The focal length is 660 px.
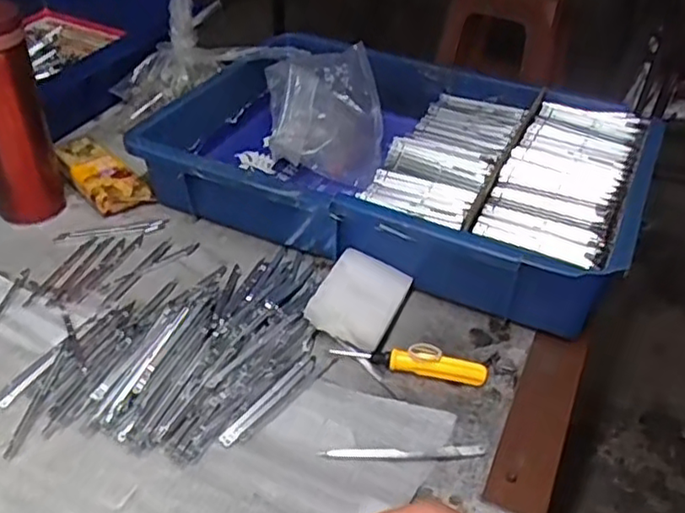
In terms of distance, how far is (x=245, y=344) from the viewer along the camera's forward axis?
473mm

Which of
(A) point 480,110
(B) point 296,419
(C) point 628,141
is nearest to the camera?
(B) point 296,419

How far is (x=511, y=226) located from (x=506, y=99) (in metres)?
0.206

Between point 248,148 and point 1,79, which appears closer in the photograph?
point 1,79

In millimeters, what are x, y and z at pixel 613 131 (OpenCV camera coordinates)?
(247, -114, 600)

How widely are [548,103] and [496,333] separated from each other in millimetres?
259

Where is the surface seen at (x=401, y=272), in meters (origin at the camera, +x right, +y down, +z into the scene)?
(0.047, 0.013, 0.530)

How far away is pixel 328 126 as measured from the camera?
0.638 meters

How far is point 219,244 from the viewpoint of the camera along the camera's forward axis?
580 mm

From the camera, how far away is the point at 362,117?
0.650 metres

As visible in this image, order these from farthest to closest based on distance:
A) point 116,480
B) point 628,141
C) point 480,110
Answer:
point 480,110
point 628,141
point 116,480

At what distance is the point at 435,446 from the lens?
430 millimetres

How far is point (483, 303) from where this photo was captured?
50.8cm

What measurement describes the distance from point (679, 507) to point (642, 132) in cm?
75.9

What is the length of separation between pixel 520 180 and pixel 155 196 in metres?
0.329

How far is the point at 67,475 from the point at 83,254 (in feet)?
0.693

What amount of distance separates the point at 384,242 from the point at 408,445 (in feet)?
0.512

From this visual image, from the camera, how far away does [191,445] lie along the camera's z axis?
0.418 metres

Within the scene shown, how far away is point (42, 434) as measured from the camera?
16.66 inches

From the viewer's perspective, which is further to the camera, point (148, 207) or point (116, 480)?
point (148, 207)

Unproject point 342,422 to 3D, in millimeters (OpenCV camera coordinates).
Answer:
(0, 112, 443)

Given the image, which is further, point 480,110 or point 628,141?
point 480,110

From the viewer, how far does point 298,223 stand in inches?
21.36
